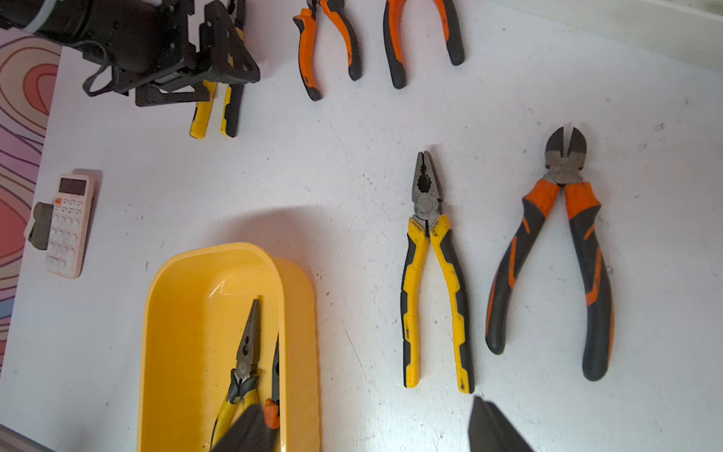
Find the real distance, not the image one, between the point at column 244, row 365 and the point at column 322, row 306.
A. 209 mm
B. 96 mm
B.
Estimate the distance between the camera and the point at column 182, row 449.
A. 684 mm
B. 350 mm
B.
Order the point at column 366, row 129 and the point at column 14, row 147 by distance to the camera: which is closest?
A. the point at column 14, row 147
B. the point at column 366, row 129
B.
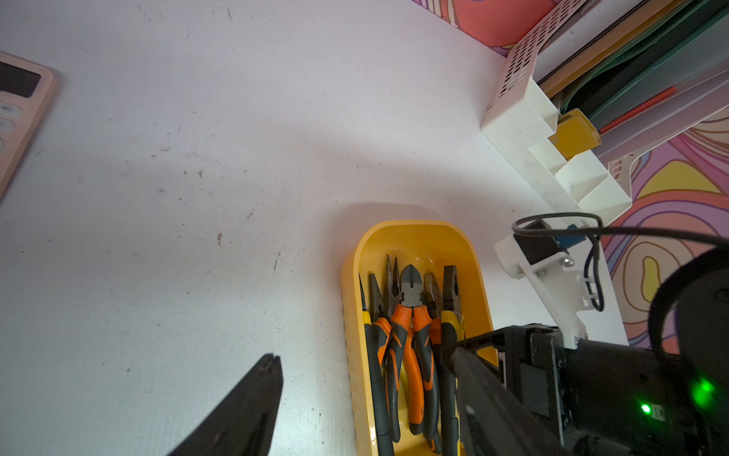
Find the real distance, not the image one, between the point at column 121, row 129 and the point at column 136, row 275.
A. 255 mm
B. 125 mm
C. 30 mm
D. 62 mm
B.
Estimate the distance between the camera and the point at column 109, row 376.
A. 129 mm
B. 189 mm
B.
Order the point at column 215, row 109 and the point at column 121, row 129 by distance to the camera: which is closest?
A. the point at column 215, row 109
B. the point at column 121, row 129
B.
